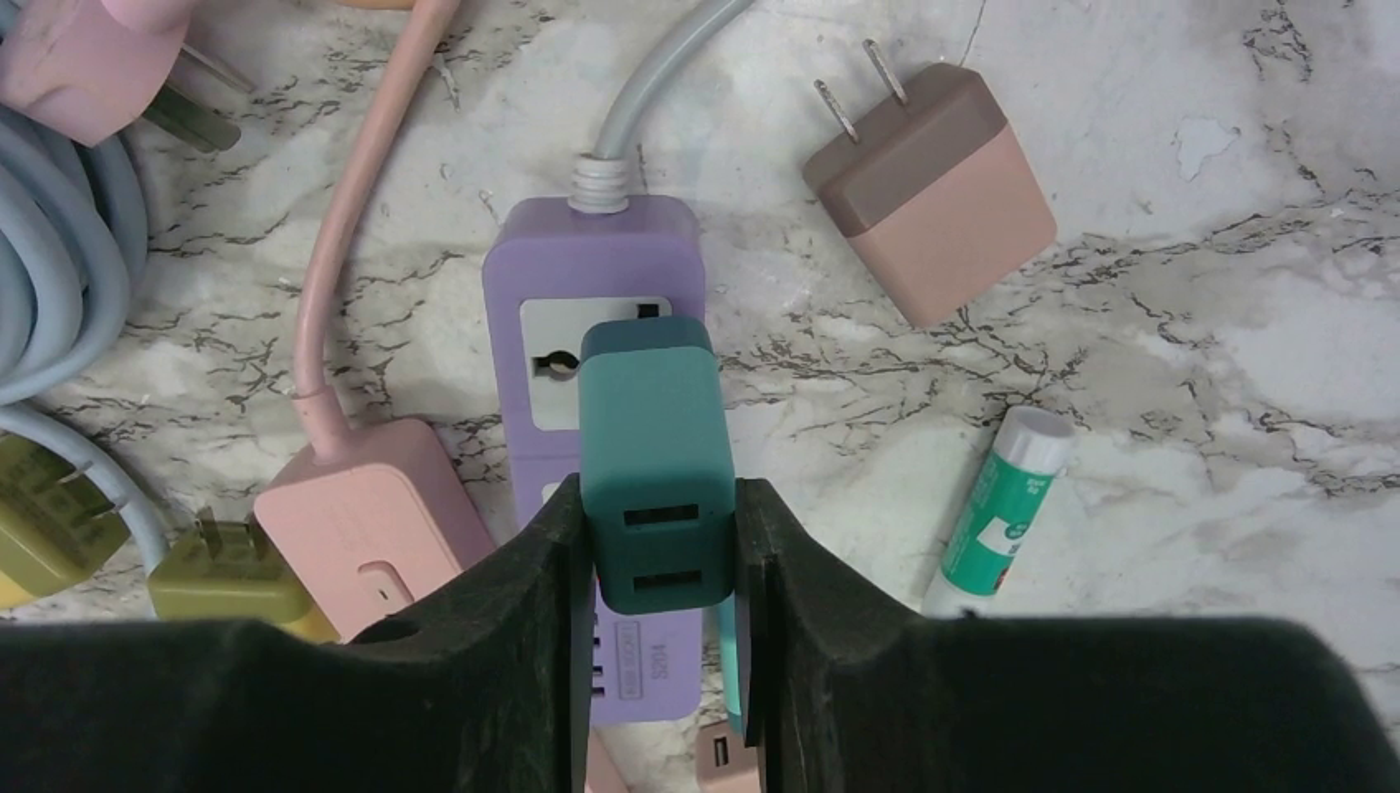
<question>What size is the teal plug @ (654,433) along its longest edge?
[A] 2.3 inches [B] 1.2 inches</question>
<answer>A</answer>
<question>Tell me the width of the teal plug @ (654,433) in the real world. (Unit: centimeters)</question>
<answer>2.6 centimeters</answer>
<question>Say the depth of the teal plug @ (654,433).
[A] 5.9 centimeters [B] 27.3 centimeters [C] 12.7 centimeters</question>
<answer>C</answer>
